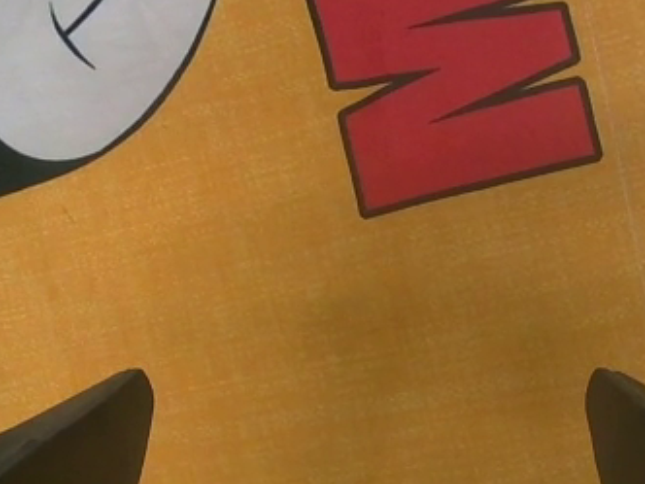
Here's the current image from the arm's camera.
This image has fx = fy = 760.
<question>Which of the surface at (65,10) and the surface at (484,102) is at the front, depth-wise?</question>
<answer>The surface at (484,102), it seems.</answer>
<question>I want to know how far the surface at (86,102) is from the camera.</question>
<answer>0.264 m or so.</answer>
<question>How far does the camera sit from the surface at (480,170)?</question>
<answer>Roughly 0.225 m from the viewpoint.</answer>
